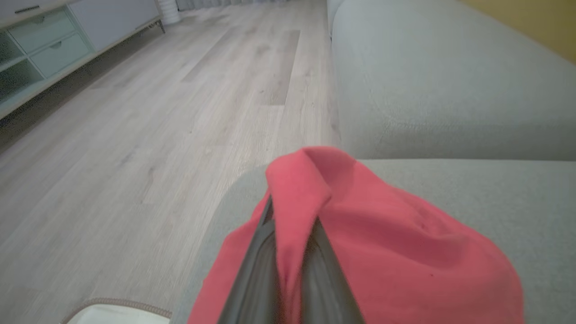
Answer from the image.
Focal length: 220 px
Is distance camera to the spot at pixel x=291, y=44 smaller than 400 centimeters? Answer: Yes.
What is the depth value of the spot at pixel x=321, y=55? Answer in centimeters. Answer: 148.0 centimeters, roughly.
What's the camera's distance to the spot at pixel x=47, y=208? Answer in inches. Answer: It's roughly 31.3 inches from the lens.
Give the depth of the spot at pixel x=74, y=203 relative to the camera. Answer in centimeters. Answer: 79.6 centimeters or so.
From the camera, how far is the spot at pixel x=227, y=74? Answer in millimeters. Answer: Roughly 1410 millimeters.
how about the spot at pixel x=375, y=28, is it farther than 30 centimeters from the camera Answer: Yes.
